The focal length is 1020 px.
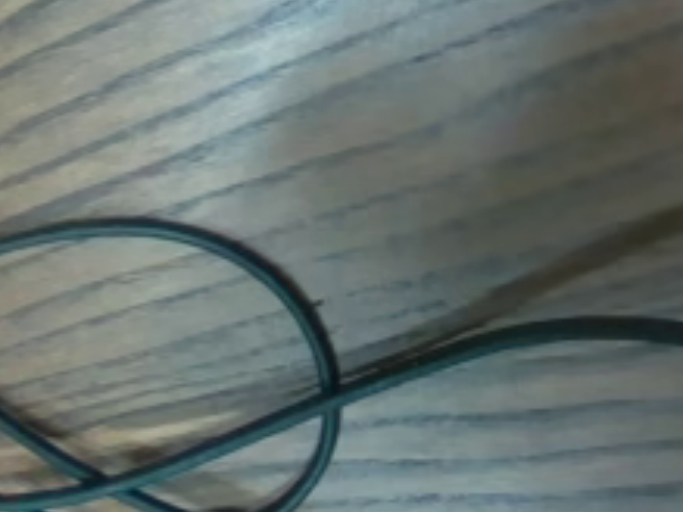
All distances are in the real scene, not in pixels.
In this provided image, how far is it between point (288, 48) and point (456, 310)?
0.059m

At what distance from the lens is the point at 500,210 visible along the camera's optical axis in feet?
0.647

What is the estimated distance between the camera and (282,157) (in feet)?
0.656

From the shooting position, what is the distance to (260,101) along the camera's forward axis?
197mm

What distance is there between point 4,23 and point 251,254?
70 mm

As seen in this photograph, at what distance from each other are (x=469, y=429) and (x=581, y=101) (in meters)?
0.066

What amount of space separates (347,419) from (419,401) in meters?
0.015

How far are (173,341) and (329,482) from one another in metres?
0.044

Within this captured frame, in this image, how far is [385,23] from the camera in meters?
0.190

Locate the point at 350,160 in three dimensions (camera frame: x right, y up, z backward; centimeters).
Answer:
(0.1, 1.8, -19.8)

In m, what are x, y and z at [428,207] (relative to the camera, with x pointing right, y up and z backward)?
(0.015, 0.009, -0.199)

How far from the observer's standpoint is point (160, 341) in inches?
8.48

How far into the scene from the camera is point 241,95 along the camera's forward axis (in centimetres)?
19.7

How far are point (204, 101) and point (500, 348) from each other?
0.242 feet

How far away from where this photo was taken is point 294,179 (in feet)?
0.659

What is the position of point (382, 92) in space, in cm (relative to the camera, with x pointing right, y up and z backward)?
(0.6, 3.0, -19.4)

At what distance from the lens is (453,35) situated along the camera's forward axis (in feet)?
0.620

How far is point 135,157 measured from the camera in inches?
8.03
